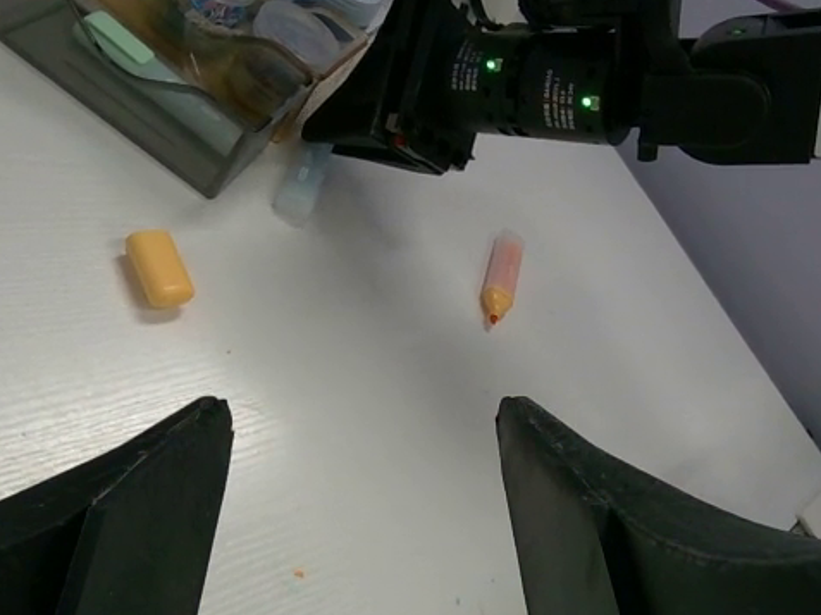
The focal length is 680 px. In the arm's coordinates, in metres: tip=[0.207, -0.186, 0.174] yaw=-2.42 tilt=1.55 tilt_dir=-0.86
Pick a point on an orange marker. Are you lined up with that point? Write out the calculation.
Orange marker: at (500, 278)
Going straight down, the gripper lands at: (148, 605)
Gap right in the picture ≈ 0.200 m
Gap up in the picture ≈ 0.256 m
Picture right, in the arm's axes = (cos(yaw), sin(yaw)) = (cos(-2.42), sin(-2.42)) = (-0.751, -0.661)
Picture up, in the arm's axes = (-sin(yaw), cos(yaw)) = (0.661, -0.751)
Move = gap right · picture right + gap up · picture up = 0.200 · (-0.751, -0.661) + 0.256 · (0.661, -0.751) = (0.019, -0.324) m
Target = tip + move = (0.207, -0.186) + (0.019, -0.324) = (0.226, -0.510) m
Distance to move = √(0.019² + (-0.324)²) = 0.325 m
Lined up (within 0.02 m)? 0.325 ≥ 0.02, so no
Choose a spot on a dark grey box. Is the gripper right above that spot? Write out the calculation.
Dark grey box: at (93, 57)
Going straight down, the gripper lands at: (148, 605)
Gap right in the picture ≈ -0.096 m
Gap up in the picture ≈ 0.259 m
Picture right, in the arm's axes = (cos(yaw), sin(yaw)) = (cos(-2.42), sin(-2.42)) = (-0.751, -0.661)
Picture up, in the arm's axes = (-sin(yaw), cos(yaw)) = (0.661, -0.751)
Move = gap right · picture right + gap up · picture up = -0.096 · (-0.751, -0.661) + 0.259 · (0.661, -0.751) = (0.243, -0.131) m
Target = tip + move = (0.207, -0.186) + (0.243, -0.131) = (0.450, -0.317) m
Distance to move = √(0.243² + (-0.131)²) = 0.276 m
Lined up (within 0.02 m)? 0.276 ≥ 0.02, so no
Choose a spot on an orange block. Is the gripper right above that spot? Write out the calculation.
Orange block: at (157, 269)
Going straight down, the gripper lands at: (148, 605)
Gap right in the picture ≈ -0.033 m
Gap up in the picture ≈ 0.150 m
Picture right, in the arm's axes = (cos(yaw), sin(yaw)) = (cos(-2.42), sin(-2.42)) = (-0.751, -0.661)
Picture up, in the arm's axes = (-sin(yaw), cos(yaw)) = (0.661, -0.751)
Move = gap right · picture right + gap up · picture up = -0.033 · (-0.751, -0.661) + 0.150 · (0.661, -0.751) = (0.124, -0.091) m
Target = tip + move = (0.207, -0.186) + (0.124, -0.091) = (0.331, -0.277) m
Distance to move = √(0.124² + (-0.091)²) = 0.154 m
Lined up (within 0.02 m)? 0.154 ≥ 0.02, so no
